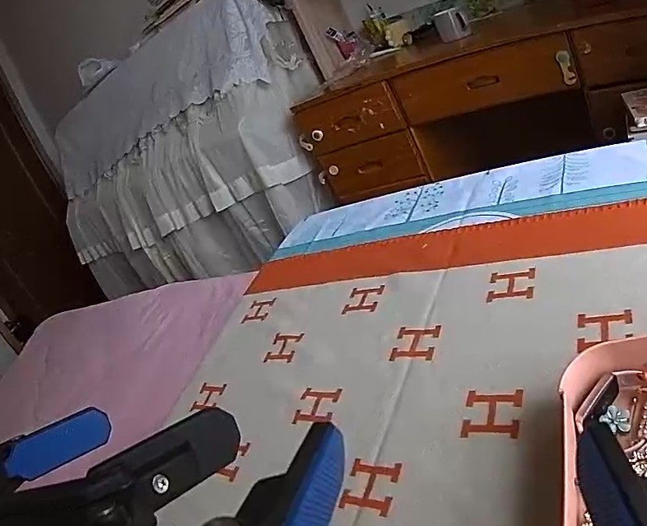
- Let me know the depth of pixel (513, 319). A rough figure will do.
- roughly 41 centimeters
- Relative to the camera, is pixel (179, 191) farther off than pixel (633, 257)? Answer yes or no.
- yes
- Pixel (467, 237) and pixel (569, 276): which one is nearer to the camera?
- pixel (569, 276)
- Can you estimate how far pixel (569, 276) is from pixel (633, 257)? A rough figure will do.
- roughly 6 centimeters
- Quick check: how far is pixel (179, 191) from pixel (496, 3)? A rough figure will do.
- roughly 129 centimeters
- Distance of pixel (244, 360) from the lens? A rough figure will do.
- roughly 59 centimeters
